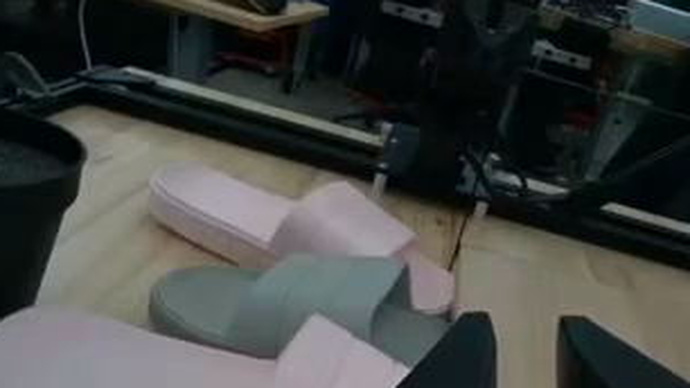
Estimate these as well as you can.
Q1. What distance separates pixel (632, 269) from the camera, in millimeters?
A1. 716 mm

Q2. What distance separates pixel (558, 224) from the camera, in millimeters?
A2. 772 mm

Q3. What distance separates pixel (73, 210) from the camera, in millimeters?
A3. 560 mm

Q4. What distance separates pixel (190, 140) from the camera, in millimeters?
A4. 774 mm

Q5. What distance separates pixel (28, 183) from the camera, in millimeters?
A5. 345 mm

Q6. What distance separates pixel (100, 145) from the camera, in millimeters?
A6. 700 mm

